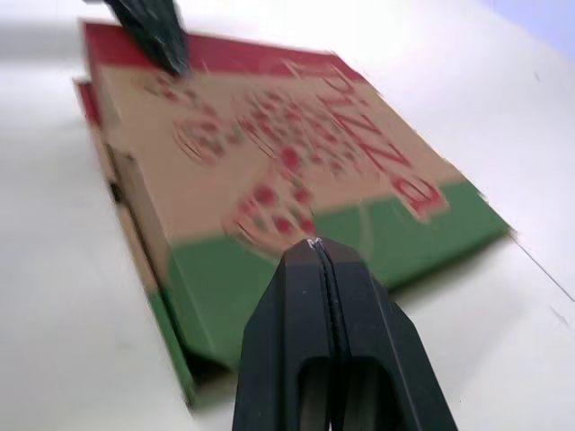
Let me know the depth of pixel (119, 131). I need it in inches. 6.8
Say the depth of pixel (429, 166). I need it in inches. 10.1
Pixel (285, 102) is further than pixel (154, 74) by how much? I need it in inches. 1.4
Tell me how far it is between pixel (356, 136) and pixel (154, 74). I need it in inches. 5.4
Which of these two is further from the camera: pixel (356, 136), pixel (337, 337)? pixel (356, 136)
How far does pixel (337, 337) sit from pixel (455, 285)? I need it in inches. 9.1
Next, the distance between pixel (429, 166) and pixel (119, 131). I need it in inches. 8.1
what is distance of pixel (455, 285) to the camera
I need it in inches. 10.3
